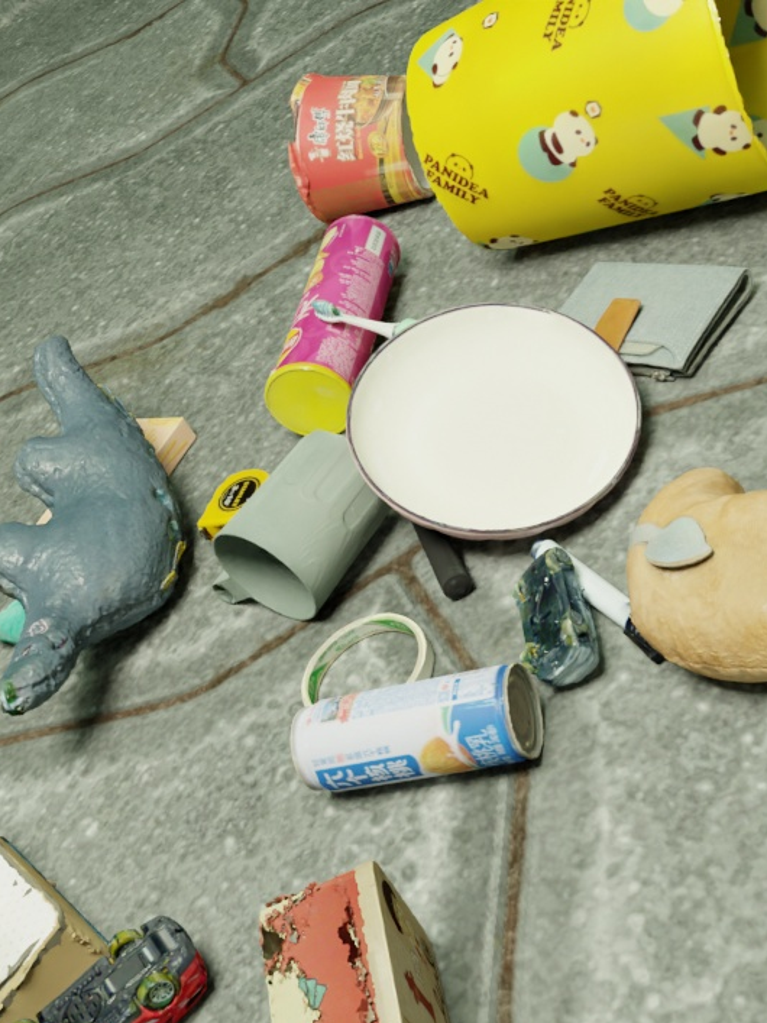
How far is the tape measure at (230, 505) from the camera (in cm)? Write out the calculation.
Edge pixels: (260, 469), (201, 533)
Actual size parallel to the image plane ≈ 6.4 cm
Apparent size = √((260 - 201)² + (533 - 469)²) = 87 px
Focal length ≈ 1330 px
Depth = focal length × actual size / apparent size = 1330 × 6.4 / 87 = 97.8 cm
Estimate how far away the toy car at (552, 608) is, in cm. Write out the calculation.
Edge pixels: (539, 553), (568, 688)
Actual size parallel to the image plane ≈ 7.9 cm
Apparent size = √((568 - 539)² + (688 - 553)²) = 138 px
Depth = focal length × actual size / apparent size = 1330 × 7.9 / 138 = 76.1 cm
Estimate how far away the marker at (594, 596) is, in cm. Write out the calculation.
Edge pixels: (532, 544), (664, 659)
Actual size parallel to the image plane ≈ 10.2 cm
Apparent size = √((664 - 532)² + (659 - 544)²) = 175 px
Depth = focal length × actual size / apparent size = 1330 × 10.2 / 175 = 77.5 cm
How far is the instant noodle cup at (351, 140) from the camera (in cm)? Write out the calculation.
Edge pixels: (327, 75), (327, 223)
Actual size parallel to the image plane ≈ 13.7 cm
Apparent size = 223 - 75 = 148 px
Depth = focal length × actual size / apparent size = 1330 × 13.7 / 148 = 123.1 cm
